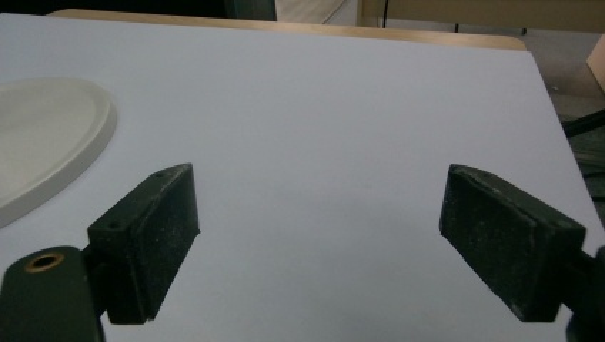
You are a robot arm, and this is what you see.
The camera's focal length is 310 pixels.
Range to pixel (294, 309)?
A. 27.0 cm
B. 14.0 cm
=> B. 14.0 cm
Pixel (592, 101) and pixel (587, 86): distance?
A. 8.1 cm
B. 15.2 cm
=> B. 15.2 cm
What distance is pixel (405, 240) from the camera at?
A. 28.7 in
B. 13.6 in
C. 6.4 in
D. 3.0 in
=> C. 6.4 in
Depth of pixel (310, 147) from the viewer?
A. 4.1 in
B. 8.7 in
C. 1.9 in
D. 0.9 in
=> B. 8.7 in
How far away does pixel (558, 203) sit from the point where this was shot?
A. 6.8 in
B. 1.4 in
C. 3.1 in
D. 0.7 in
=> A. 6.8 in
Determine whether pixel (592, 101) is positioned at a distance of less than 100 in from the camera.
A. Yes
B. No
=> A. Yes
